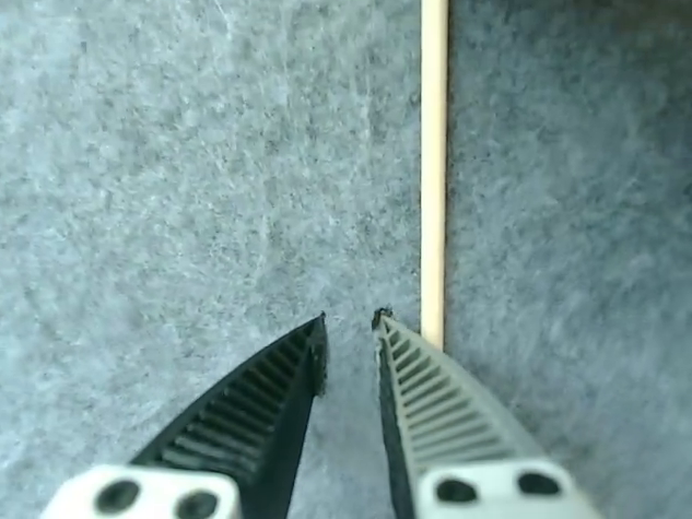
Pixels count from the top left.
point-to-point distance point [82, 333]–the chopstick near [433, 161]: 0.110 metres
viewer distance to the chopstick near [433, 161]: 0.118 metres
estimated 3D distance, point [195, 133] to point [203, 203]: 0.018 metres
point [203, 203] depth value: 0.129 metres
